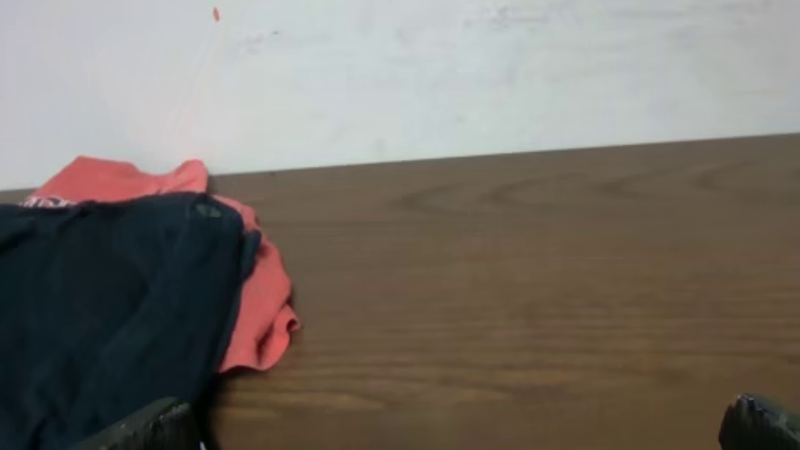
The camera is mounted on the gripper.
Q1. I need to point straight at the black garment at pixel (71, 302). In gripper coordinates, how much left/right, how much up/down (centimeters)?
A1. Left: 22.7cm, down: 10.8cm.

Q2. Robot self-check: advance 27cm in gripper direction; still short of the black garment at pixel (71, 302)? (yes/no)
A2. No.

